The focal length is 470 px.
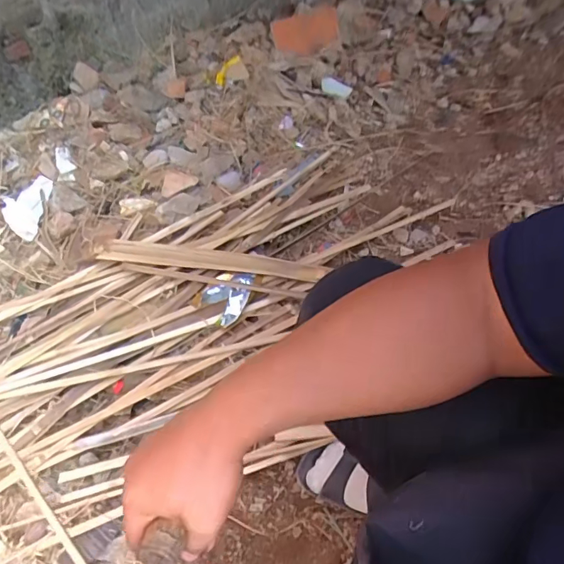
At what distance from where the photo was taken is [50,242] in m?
1.036

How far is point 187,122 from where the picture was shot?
1237 mm

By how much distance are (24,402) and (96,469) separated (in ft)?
0.560

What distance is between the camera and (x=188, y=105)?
1.279 m

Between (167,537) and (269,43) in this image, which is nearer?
(167,537)

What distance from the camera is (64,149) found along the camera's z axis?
120.0cm

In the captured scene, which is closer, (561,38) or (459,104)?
(459,104)

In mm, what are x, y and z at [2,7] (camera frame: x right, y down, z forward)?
(-744, -731, 1223)

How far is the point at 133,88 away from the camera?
4.467 ft

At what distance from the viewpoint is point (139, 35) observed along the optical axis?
1.435 meters

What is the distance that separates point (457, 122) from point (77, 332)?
1.063 m

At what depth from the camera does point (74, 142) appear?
1.202 m

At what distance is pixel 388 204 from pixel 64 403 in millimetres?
801

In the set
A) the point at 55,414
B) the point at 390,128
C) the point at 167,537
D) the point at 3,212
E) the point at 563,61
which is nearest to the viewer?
the point at 167,537

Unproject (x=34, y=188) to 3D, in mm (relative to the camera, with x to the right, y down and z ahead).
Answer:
(-607, -230, 1136)

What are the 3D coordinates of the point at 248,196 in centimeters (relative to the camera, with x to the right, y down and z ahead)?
(-8.0, -20.4, 110.8)

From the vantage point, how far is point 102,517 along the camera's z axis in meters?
0.719

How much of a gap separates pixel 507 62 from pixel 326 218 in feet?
2.869

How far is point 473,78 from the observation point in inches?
53.08

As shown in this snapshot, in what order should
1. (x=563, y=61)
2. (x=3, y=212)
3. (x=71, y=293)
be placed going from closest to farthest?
(x=71, y=293)
(x=3, y=212)
(x=563, y=61)

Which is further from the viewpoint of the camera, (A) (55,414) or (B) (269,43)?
(B) (269,43)

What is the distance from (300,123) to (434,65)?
1.746 ft

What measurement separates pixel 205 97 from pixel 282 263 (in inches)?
27.21
